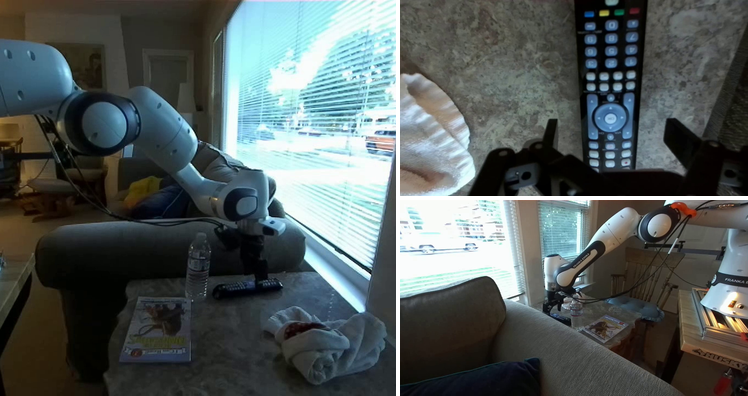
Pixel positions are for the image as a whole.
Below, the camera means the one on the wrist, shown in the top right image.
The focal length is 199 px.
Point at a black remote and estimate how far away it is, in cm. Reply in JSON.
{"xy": [610, 81], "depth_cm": 14.6}
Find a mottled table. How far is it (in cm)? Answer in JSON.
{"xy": [508, 68], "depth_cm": 17.2}
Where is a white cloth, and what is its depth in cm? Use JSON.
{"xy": [435, 130], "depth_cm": 16.8}
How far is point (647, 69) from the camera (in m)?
0.17
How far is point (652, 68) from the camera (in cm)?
16.6
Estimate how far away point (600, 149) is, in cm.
17.0
